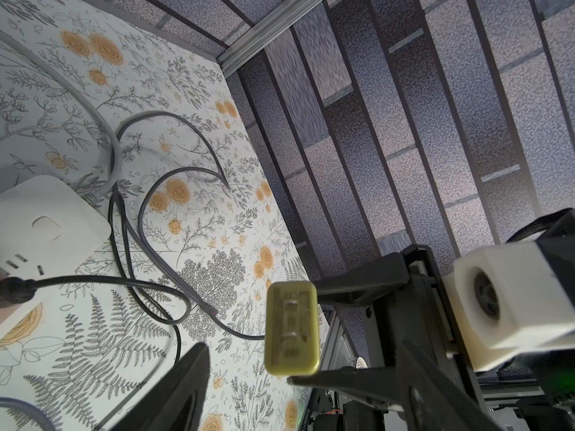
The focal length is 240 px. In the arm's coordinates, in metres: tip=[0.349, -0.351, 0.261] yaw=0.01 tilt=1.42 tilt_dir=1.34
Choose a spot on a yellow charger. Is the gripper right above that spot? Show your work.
Yellow charger: at (293, 344)
Going straight down, the gripper lands at: (38, 417)
Error right in the image ≈ 0.014 m
Error up in the image ≈ 0.010 m
Image right, in the arm's axes = (cos(yaw), sin(yaw)) = (cos(0.01), sin(0.01)) = (1.000, 0.010)
Image up, in the arm's axes = (-sin(yaw), cos(yaw)) = (-0.010, 1.000)
Move = error right × image right + error up × image up = 0.014 × (1.000, 0.010) + 0.010 × (-0.010, 1.000) = (0.014, 0.010) m
Target = tip + move = (0.349, -0.351) + (0.014, 0.010) = (0.363, -0.341) m
Length of the move = √(0.014² + 0.010²) = 0.017 m
Lined up (within 0.02 m)? 0.017 < 0.02, so yes
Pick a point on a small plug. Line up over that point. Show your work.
Small plug: at (17, 292)
Going straight down, the gripper lands at: (38, 417)
Error right in the image ≈ -0.070 m
Error up in the image ≈ 0.034 m
Image right, in the arm's axes = (cos(yaw), sin(yaw)) = (cos(0.01), sin(0.01)) = (1.000, 0.010)
Image up, in the arm's axes = (-sin(yaw), cos(yaw)) = (-0.010, 1.000)
Move = error right × image right + error up × image up = -0.070 × (1.000, 0.010) + 0.034 × (-0.010, 1.000) = (-0.070, 0.033) m
Target = tip + move = (0.349, -0.351) + (-0.070, 0.033) = (0.279, -0.318) m
Length of the move = √((-0.070)² + 0.033²) = 0.077 m
Lined up before moving (within 0.02 m)? 0.077 ≥ 0.02, so no
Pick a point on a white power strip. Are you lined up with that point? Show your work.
White power strip: at (29, 234)
Going straight down, the gripper lands at: (38, 417)
Error right in the image ≈ -0.083 m
Error up in the image ≈ 0.094 m
Image right, in the arm's axes = (cos(yaw), sin(yaw)) = (cos(0.01), sin(0.01)) = (1.000, 0.010)
Image up, in the arm's axes = (-sin(yaw), cos(yaw)) = (-0.010, 1.000)
Move = error right × image right + error up × image up = -0.083 × (1.000, 0.010) + 0.094 × (-0.010, 1.000) = (-0.084, 0.093) m
Target = tip + move = (0.349, -0.351) + (-0.084, 0.093) = (0.265, -0.258) m
Length of the move = √((-0.084)² + 0.093²) = 0.125 m
Lined up (within 0.02 m)? 0.125 ≥ 0.02, so no
